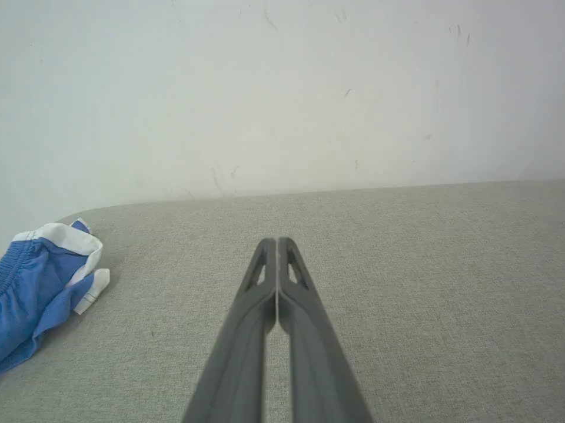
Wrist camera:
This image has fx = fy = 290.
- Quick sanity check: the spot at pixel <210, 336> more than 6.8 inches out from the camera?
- yes
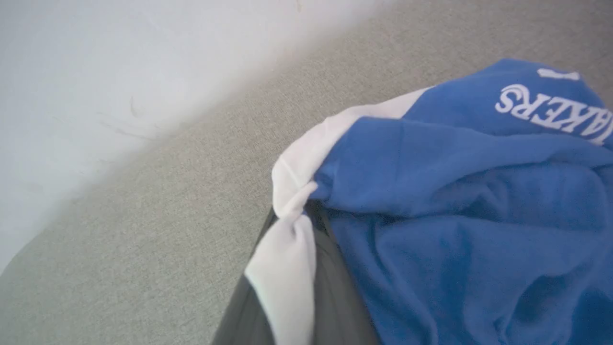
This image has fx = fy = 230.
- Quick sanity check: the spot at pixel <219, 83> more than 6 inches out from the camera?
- yes
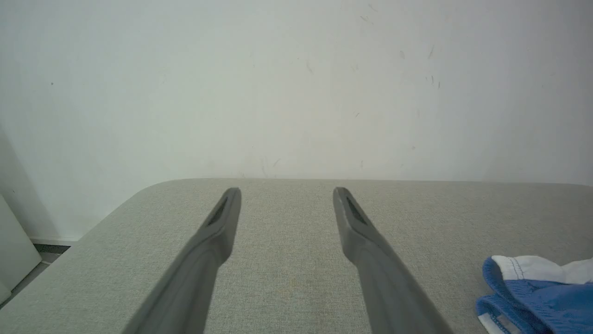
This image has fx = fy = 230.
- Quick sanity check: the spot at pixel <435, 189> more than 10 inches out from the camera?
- yes
